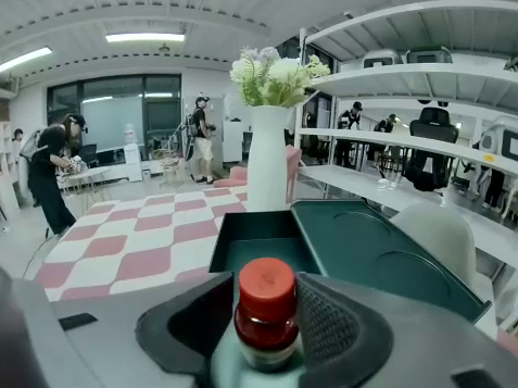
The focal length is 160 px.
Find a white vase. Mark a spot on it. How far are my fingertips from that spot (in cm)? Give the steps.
Where the fingertips would meet: pixel (253, 269), depth ≈ 10.7 cm
White vase: pixel (265, 164), depth ≈ 34.5 cm
Forward = object depth − fingertip depth = 34.5 − 10.7 = 23.8 cm
Right of the fingertips ≈ 1.1 cm
Down from the fingertips ≈ -11.3 cm
Total distance = √(forward² + right² + down²) = √(23.8² + 1.1² + (-11.3)²) = 26.4 cm
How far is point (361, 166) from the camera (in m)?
4.152
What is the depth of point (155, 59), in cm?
286.9
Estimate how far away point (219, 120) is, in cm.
403.2
